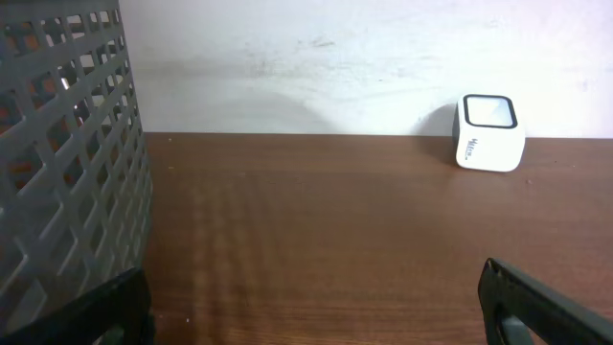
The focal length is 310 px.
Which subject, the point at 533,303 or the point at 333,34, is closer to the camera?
the point at 533,303

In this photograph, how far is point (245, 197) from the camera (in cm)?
43.9

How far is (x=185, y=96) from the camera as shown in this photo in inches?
24.72

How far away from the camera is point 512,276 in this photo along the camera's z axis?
3.06 inches

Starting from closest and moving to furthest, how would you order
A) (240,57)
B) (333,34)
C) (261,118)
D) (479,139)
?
1. (479,139)
2. (333,34)
3. (240,57)
4. (261,118)

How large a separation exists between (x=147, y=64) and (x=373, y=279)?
575 mm

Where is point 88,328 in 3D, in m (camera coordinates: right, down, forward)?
(-0.048, 0.034, 0.067)

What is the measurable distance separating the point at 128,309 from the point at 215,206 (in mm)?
351

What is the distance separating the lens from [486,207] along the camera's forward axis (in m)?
0.401

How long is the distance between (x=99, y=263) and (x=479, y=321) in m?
0.297

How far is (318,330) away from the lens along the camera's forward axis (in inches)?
10.42

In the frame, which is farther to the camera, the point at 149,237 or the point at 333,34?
the point at 333,34

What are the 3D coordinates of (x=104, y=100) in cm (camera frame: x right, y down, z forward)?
(-15.0, -5.4, 22.8)

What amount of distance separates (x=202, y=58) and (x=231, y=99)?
9.0cm

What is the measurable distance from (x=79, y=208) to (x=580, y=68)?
70.9 cm

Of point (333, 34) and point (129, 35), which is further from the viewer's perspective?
point (129, 35)

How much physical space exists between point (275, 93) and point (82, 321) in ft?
1.871

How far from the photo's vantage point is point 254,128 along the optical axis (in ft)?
2.120

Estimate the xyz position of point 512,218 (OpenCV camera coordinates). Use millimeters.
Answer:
(253, 56, 380)

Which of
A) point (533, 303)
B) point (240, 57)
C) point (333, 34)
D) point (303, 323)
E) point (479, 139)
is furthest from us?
point (240, 57)

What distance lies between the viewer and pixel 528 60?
52.1 centimetres

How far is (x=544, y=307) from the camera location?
0.219 feet

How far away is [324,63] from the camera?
0.566 meters
